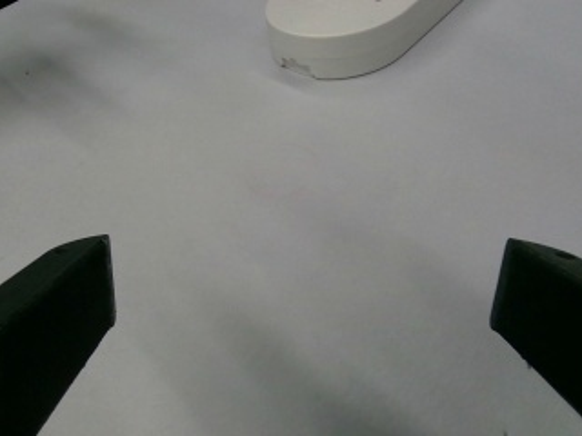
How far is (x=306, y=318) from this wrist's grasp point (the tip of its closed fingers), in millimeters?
63

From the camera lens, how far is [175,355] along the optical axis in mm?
164

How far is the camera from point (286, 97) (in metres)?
0.255

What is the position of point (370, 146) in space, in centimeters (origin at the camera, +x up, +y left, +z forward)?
(3.9, -4.2, 21.7)

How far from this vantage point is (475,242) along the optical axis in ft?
0.570

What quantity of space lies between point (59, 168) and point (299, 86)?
168 mm

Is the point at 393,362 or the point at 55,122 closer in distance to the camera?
the point at 393,362

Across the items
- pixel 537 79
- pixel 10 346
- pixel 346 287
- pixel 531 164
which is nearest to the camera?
pixel 10 346

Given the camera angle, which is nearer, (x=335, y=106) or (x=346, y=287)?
(x=346, y=287)

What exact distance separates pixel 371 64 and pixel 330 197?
102 mm

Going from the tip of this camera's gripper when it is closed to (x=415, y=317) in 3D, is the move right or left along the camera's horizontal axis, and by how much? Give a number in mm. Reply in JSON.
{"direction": "right", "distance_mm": 48}

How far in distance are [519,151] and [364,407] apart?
143 mm

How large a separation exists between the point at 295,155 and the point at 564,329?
0.535 feet

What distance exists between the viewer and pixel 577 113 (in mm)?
208

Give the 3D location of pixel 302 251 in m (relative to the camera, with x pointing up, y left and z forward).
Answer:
(-0.016, -0.005, 0.185)

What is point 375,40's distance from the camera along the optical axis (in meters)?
0.237

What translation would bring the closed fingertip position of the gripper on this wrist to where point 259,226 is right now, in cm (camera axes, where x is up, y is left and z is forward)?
(0.2, 1.6, 8.4)

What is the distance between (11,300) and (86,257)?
0.018 m

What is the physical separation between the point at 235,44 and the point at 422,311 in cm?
24.5

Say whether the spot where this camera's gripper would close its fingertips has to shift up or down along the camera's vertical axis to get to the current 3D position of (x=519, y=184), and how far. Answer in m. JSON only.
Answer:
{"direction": "up", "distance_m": 0.022}

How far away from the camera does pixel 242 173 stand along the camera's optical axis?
221 mm

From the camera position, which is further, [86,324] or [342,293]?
[342,293]

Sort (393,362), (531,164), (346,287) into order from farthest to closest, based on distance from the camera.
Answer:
(531,164) → (346,287) → (393,362)

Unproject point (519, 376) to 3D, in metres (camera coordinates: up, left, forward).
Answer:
(-0.055, -0.078, 0.141)

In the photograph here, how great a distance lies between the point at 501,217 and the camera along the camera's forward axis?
17.9 centimetres

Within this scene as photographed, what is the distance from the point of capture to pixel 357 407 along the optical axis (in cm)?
14.2

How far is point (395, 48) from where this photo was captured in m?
0.248
